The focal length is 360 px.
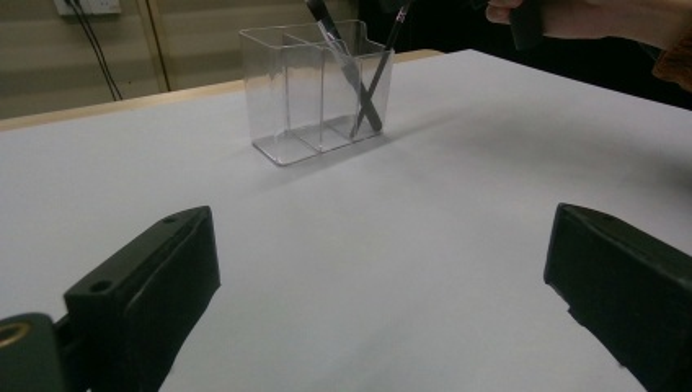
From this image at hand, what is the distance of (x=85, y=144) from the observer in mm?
321

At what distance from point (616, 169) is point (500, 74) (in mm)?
284

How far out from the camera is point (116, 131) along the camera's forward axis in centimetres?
34.3

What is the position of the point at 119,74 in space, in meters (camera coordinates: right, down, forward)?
(-0.819, -0.441, 1.270)

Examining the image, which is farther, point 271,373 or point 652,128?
point 652,128

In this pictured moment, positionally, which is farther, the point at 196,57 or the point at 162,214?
the point at 196,57

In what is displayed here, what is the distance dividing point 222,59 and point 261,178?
141.7cm

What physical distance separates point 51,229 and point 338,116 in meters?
0.227

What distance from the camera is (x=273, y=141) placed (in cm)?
29.8

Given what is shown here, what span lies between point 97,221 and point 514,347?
271 millimetres

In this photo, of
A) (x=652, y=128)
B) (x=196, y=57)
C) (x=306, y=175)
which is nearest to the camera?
(x=306, y=175)

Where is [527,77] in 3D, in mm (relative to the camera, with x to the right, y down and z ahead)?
(292, -191, 567)

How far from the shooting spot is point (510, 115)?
0.435 meters

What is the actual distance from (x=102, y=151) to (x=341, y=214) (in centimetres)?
22.6

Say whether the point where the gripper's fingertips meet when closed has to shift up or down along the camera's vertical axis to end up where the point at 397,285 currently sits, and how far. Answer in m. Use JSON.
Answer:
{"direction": "down", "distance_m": 0.046}

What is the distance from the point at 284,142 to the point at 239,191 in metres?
0.056

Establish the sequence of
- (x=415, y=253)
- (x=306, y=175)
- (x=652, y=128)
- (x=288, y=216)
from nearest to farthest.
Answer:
(x=415, y=253) < (x=288, y=216) < (x=306, y=175) < (x=652, y=128)

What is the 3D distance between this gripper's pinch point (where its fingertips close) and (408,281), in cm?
11.4

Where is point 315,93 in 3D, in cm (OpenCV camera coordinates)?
(-2.5, -8.4, 29.0)

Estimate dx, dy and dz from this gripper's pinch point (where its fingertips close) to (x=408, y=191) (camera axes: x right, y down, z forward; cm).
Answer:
(4.1, -1.1, 17.7)

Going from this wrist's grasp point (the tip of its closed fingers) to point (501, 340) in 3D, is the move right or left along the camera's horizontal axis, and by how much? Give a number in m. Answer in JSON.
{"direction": "right", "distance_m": 0.072}

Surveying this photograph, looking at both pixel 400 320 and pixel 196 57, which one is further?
pixel 196 57

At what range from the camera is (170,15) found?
4.269ft

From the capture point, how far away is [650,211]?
28.8cm

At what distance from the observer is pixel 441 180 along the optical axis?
30.7 centimetres

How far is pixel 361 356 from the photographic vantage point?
174 millimetres

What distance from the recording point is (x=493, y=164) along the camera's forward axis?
335 mm
